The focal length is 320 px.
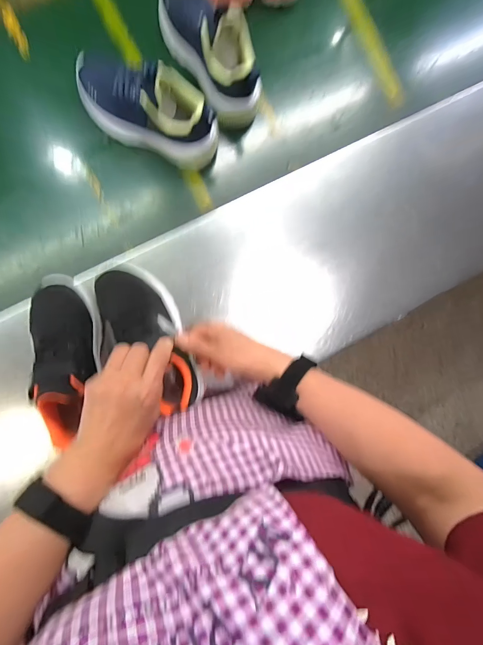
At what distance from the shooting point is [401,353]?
49.56 inches

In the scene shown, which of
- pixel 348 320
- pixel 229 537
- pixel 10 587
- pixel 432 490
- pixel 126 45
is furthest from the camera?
pixel 348 320

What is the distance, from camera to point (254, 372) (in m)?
0.362

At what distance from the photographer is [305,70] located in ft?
1.627

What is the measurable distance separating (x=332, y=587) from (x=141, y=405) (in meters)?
0.205

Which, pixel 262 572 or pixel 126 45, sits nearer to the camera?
pixel 262 572

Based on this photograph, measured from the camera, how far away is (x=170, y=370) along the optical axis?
0.427 metres

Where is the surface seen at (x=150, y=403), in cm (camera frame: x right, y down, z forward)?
(-8.8, 7.8, 30.8)

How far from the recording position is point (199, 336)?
399 millimetres

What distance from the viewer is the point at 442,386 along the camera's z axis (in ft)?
4.263

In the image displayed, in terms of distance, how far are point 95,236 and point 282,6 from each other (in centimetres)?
43.8

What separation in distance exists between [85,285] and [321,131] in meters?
0.415

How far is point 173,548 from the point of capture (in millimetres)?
195

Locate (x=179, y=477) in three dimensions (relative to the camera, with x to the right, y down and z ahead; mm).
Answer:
(-51, 127, 262)

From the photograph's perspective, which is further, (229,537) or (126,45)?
(126,45)

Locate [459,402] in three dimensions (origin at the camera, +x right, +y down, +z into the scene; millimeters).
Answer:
(893, 328, 1314)

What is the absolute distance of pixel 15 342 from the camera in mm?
443

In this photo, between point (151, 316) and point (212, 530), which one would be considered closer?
point (212, 530)

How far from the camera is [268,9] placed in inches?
18.70

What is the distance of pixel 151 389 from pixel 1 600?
0.173 meters

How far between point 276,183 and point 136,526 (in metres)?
1.129

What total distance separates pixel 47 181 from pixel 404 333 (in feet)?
4.050

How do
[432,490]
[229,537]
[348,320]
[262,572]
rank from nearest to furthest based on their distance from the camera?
[262,572] < [229,537] < [432,490] < [348,320]
